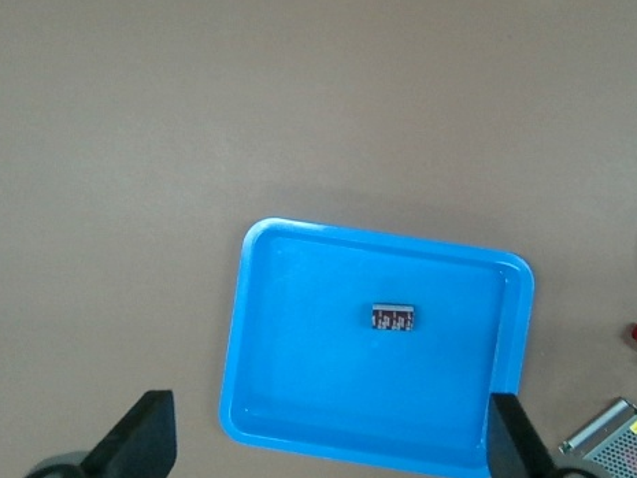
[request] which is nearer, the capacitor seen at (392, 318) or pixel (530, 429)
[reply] pixel (530, 429)
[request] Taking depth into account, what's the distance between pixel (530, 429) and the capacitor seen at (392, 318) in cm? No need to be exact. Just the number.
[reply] 48
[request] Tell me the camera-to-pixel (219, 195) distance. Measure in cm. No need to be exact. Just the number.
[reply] 65
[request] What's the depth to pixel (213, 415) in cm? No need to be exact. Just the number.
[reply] 66
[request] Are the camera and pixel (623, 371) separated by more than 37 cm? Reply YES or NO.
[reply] YES
